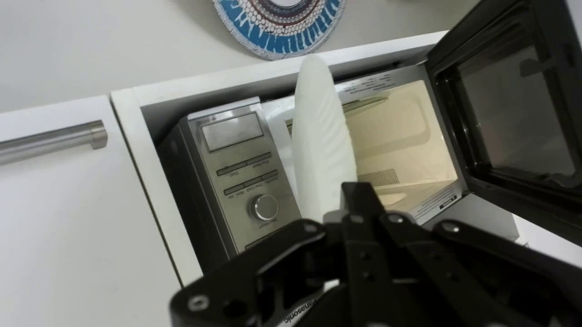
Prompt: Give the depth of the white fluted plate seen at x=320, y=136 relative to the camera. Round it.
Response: Roughly 20 centimetres

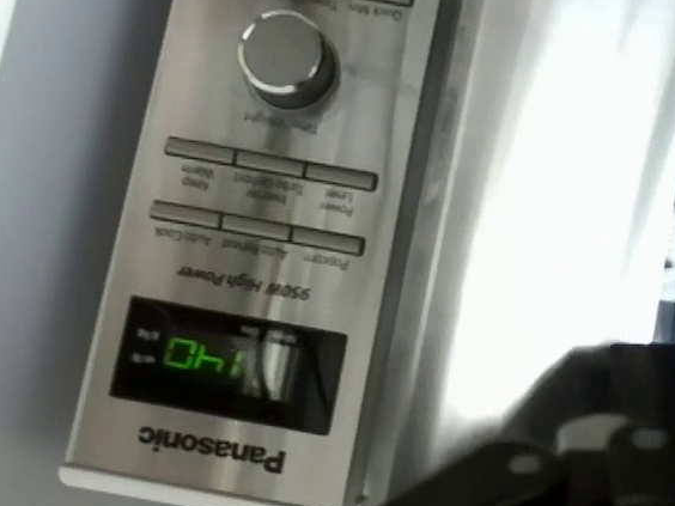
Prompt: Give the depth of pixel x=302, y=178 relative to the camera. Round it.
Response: Roughly 28 centimetres

